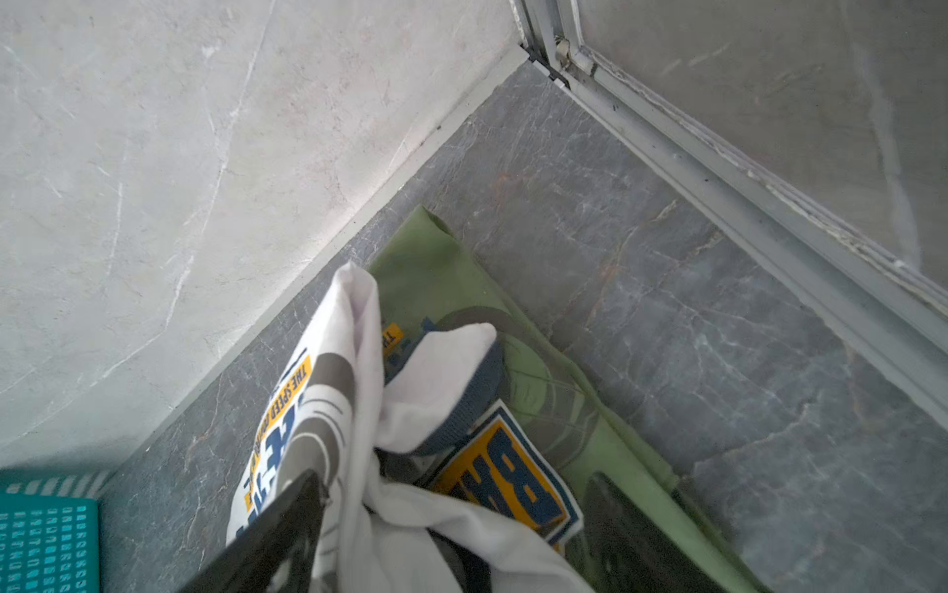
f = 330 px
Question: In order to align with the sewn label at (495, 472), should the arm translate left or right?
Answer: Right.

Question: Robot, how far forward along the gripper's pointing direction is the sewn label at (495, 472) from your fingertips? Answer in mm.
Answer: 40 millimeters.

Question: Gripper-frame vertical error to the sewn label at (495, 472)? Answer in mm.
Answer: Down 49 millimeters.

